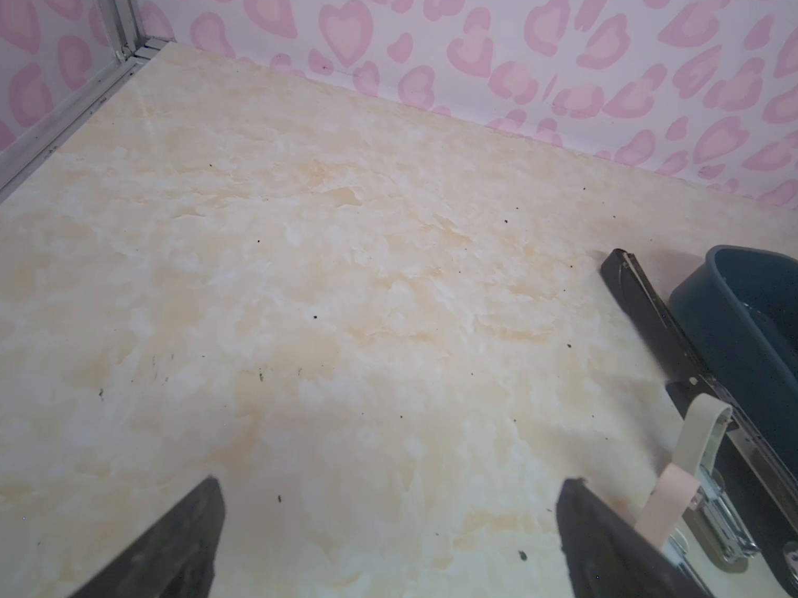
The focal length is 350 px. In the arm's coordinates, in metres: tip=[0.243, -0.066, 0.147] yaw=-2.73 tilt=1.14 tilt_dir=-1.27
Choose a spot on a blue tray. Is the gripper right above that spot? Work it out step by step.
Blue tray: pixel (740, 330)
Going straight down, the gripper lands at: (327, 549)
Gap right in the image ≈ 0.345 m
Gap up in the image ≈ 0.147 m
Image right, in the arm's axes = (cos(yaw), sin(yaw)) = (cos(-2.73), sin(-2.73)) = (-0.916, -0.400)
Image up, in the arm's axes = (-sin(yaw), cos(yaw)) = (0.400, -0.916)
Move = gap right × image right + gap up × image up = 0.345 × (-0.916, -0.400) + 0.147 × (0.400, -0.916) = (-0.257, -0.273) m
New position = tip + move = (0.243, -0.066) + (-0.257, -0.273) = (-0.014, -0.339) m
Distance to move = √((-0.257)² + (-0.273)²) = 0.375 m
Lined up (within 0.02 m)? 0.375 ≥ 0.02, so no
